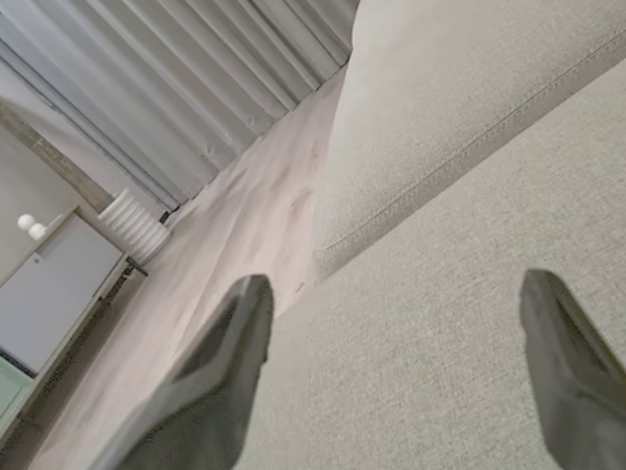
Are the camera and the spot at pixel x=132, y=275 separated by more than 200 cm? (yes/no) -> Yes
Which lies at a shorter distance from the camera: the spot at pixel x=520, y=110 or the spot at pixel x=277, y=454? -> The spot at pixel x=277, y=454
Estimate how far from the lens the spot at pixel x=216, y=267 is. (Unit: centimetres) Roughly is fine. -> About 242 cm
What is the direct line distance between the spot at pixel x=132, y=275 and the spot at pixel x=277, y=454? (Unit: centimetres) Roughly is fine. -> About 336 cm
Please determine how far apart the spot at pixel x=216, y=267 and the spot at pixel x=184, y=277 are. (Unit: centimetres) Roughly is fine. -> About 31 cm
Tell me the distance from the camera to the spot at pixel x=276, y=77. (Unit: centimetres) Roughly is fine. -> About 388 cm
